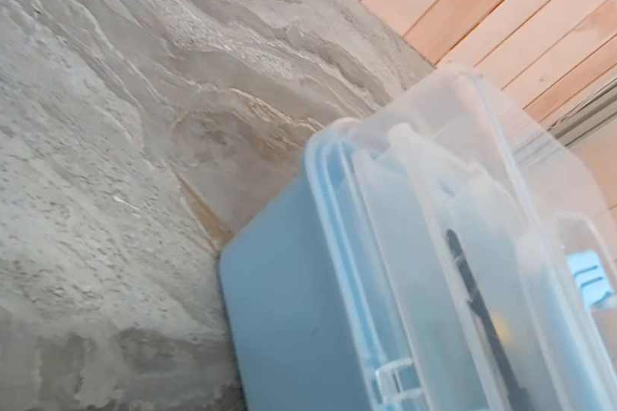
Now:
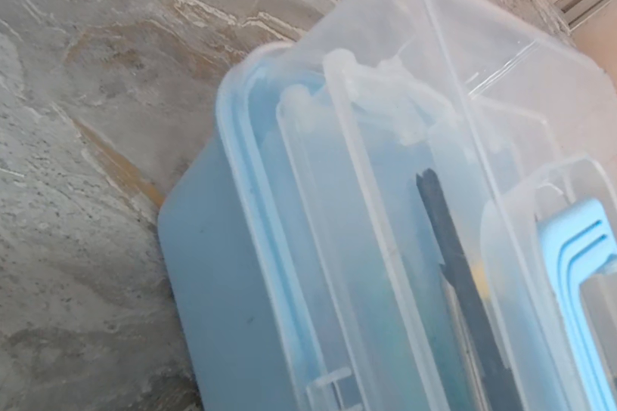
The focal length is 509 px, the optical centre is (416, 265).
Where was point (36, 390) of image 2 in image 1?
[137, 378]
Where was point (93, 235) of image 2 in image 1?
[185, 263]
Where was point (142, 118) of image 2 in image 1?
[223, 181]
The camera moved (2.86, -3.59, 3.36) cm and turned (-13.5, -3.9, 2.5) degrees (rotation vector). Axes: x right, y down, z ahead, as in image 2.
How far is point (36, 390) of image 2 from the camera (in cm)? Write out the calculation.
In image 1: (137, 378)
Lens distortion: small, but non-square pixels can throw off triangulation
Depth ≈ 14.5 cm
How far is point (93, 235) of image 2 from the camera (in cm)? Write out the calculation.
In image 1: (185, 263)
Lens distortion: small
Corrected for the turn = (185, 263) rotated by (13.5, 3.9, -2.5) degrees = (218, 152)
Shift in x = 218 - 93 = 125 px
Pixels from centre = 218 - 416 = -198 px
Depth = (focal length · move right - pixels from centre · move ahead) / shift = (509 · 2.86 - (-198) · 3.36) / 125 = (1455.74 - (-665.28)) / 125 = 2121.02 / 125 = 17.0 cm
